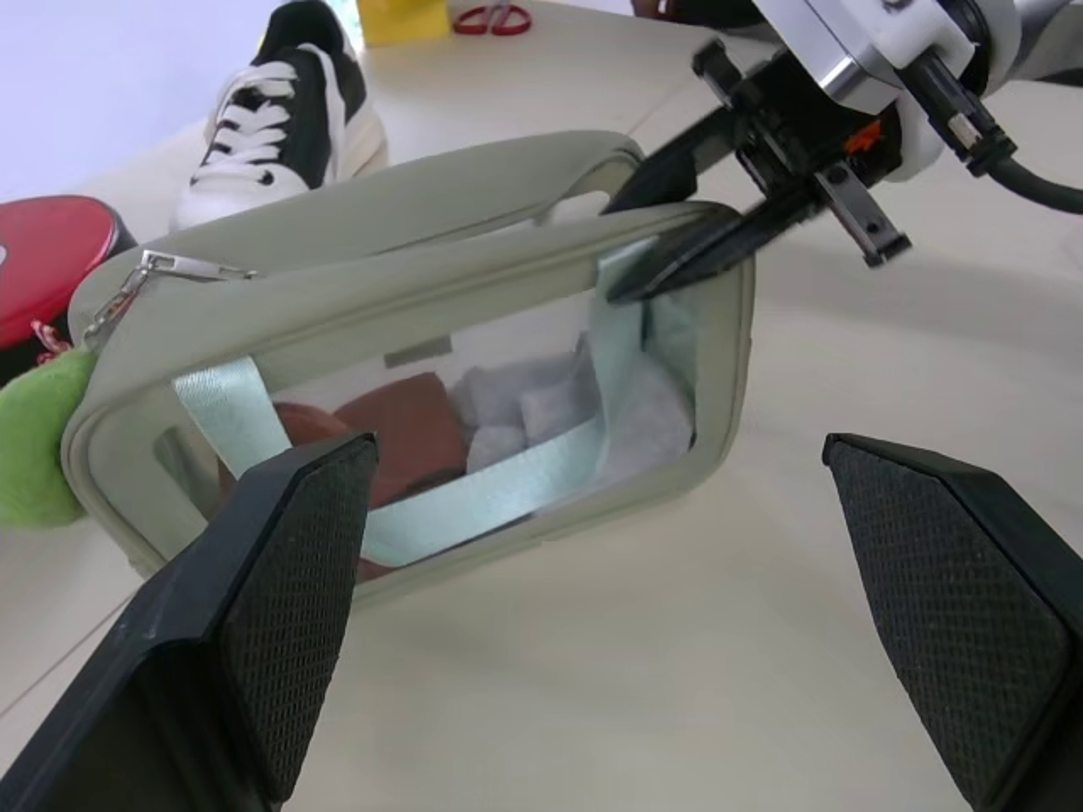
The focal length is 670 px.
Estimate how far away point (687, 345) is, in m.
0.270
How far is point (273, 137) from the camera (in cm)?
45.2
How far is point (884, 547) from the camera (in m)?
0.086
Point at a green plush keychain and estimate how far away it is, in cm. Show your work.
Pixel: (38, 444)
Endpoints: (37, 529), (49, 362)
Apparent span = √((49 − 37)² + (529 − 362)²) = 167 px
True span ≈ 5.8 cm
Depth = focal length × true span ÷ apparent span = 670 × 5.8 ÷ 167 = 23.3 cm
